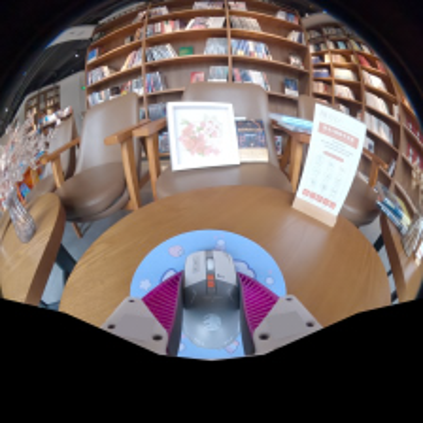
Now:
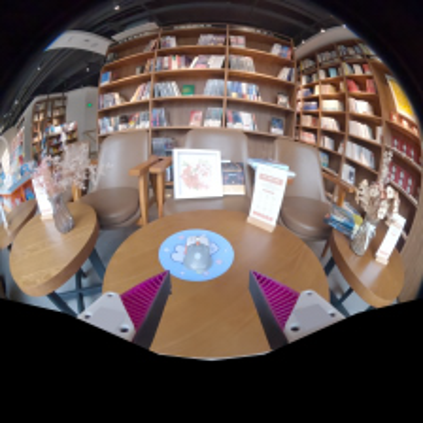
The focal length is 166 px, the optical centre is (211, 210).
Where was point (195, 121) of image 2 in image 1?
[197, 82]
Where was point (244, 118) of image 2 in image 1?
[254, 76]
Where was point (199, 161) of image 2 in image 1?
[204, 117]
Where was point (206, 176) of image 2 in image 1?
[215, 137]
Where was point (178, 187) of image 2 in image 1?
[176, 154]
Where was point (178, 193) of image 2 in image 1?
[176, 162]
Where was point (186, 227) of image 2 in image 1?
[185, 225]
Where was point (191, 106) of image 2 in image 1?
[191, 68]
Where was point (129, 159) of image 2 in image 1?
[115, 128]
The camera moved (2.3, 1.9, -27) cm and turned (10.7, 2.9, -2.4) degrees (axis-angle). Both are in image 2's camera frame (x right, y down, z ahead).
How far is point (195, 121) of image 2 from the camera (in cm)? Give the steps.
Same point in image 1: (197, 82)
Lens distortion: too large to triangulate
Depth ~ 190.8 cm
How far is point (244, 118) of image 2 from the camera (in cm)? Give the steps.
Same point in image 1: (254, 76)
Lens distortion: too large to triangulate
Depth ~ 167.2 cm
